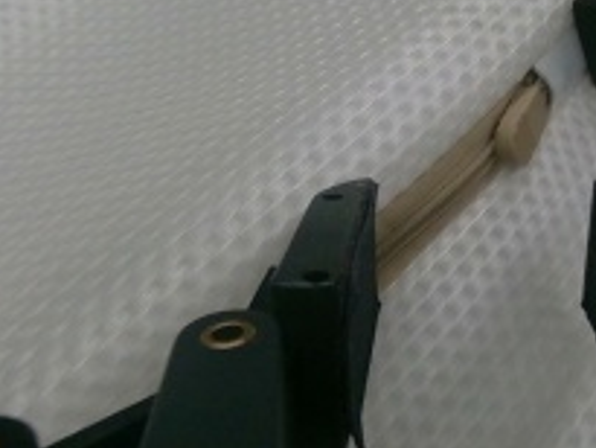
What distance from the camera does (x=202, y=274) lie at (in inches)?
3.80

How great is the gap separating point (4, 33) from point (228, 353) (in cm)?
15.3

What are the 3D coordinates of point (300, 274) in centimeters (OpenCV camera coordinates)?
(0.1, 0.6, 7.2)

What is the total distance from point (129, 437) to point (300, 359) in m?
0.02

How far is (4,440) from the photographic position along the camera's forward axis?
5.9 cm

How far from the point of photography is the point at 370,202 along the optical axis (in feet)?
0.29

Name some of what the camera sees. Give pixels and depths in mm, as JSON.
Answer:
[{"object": "tan zipper", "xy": [446, 190], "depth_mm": 105}]

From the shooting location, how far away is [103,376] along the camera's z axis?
9.5cm

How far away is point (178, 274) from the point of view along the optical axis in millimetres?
97

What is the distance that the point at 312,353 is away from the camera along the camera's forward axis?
70 mm

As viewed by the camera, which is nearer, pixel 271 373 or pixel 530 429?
pixel 271 373

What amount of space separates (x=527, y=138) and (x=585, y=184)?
0.060 feet

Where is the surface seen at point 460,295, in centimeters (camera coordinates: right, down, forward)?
(2.7, 1.2, 10.3)

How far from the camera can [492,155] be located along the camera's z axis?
11.1 cm

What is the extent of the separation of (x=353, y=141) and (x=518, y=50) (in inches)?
1.82

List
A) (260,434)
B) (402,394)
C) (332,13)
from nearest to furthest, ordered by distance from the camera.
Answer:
(260,434) < (402,394) < (332,13)

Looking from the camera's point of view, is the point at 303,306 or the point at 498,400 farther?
the point at 498,400

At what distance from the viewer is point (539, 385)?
0.10 metres
